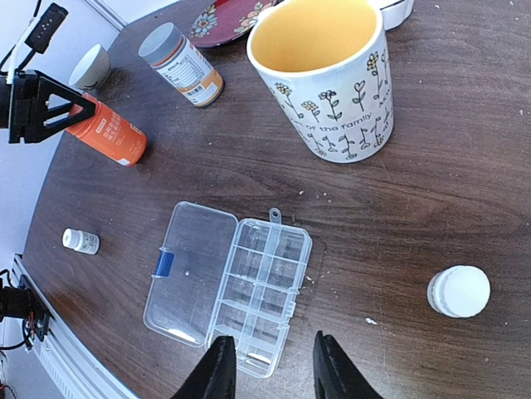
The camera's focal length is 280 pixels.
The Euclidean distance from the gripper fingertips to the orange bottle at (105, 132) is 31.4 centimeters.
The side of the gripper that the cap at (460, 290) is on is the right.
The axial distance from the jaws to the cap at (460, 290) is 3.3 centimeters.
